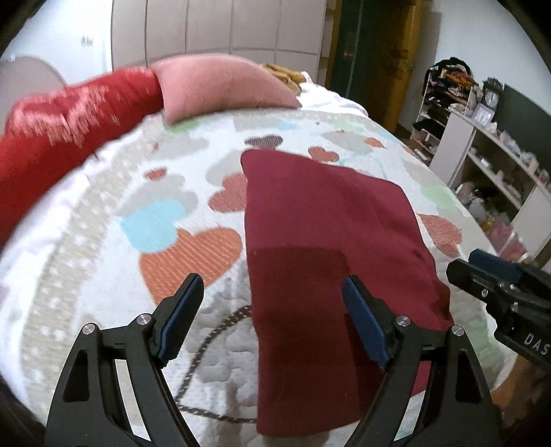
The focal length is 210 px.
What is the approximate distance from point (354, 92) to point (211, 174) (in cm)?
309.9

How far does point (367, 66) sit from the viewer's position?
6.734 feet

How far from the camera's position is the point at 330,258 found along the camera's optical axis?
0.188 metres

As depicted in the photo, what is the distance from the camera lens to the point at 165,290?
18.5 cm

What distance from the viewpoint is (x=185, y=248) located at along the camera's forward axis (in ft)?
0.734

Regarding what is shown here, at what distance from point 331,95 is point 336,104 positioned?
0.564 ft

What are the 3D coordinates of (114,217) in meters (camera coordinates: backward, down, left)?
(-0.251, -0.012, 0.232)

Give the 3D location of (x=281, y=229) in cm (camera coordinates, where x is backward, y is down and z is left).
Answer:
(-20.3, 0.4, -0.9)

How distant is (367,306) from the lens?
0.083m

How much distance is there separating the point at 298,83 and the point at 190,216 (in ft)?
2.815

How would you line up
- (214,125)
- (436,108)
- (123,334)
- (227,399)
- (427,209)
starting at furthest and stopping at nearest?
(436,108) > (214,125) > (427,209) > (227,399) > (123,334)

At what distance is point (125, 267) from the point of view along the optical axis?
199mm

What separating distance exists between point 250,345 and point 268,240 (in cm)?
9.6

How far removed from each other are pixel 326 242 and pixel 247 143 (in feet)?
0.983

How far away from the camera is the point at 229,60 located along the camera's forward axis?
49.6 cm

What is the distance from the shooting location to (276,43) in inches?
54.26

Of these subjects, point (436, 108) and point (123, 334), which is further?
point (436, 108)

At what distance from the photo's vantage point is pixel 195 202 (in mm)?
281

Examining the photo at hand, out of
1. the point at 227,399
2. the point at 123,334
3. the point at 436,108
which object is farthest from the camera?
the point at 436,108

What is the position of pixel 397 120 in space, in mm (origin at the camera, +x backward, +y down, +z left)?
(-2042, -1284, -1540)

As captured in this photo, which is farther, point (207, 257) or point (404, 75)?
point (404, 75)

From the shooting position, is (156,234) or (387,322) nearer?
(387,322)

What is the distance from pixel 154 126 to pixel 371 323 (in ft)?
2.075
